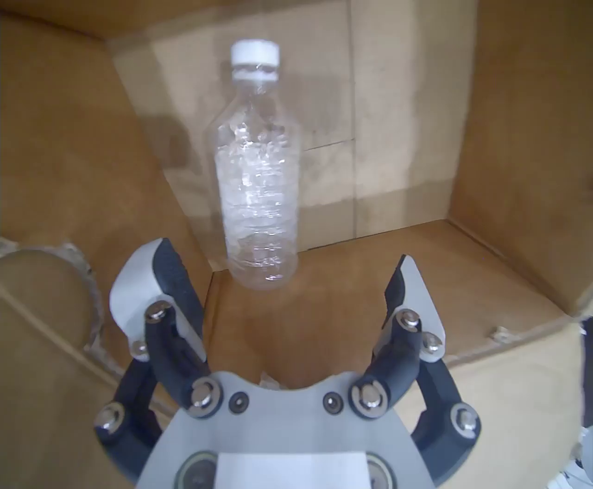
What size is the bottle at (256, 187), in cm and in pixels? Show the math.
Real size ≈ 18.5 cm
Edge pixels: (256, 39), (256, 289)
Size in pixels = 289 - 39 = 250 px
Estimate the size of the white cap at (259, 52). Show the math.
Real size ≈ 3.0 cm
Edge pixels: (230, 52), (279, 53)
Size in pixels = √((279 - 230)² + (53 - 52)²) = 49 px
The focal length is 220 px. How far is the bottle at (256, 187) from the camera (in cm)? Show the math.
Distance = focal length · real size / size in pixels = 220 · 18.5 / 250 = 16.3 cm
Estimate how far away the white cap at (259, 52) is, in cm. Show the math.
Distance = focal length · real size / size in pixels = 220 · 3.0 / 49 = 13.5 cm
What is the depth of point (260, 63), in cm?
13.2
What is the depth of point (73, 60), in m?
0.12
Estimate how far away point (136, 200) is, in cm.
15.9
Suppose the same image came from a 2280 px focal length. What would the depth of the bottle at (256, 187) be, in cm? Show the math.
Distance = focal length · real size / size in pixels = 2280 · 18.5 / 250 = 168.7 cm
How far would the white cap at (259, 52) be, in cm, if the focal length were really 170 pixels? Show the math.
Distance = focal length · real size / size in pixels = 170 · 3.0 / 49 = 10.4 cm
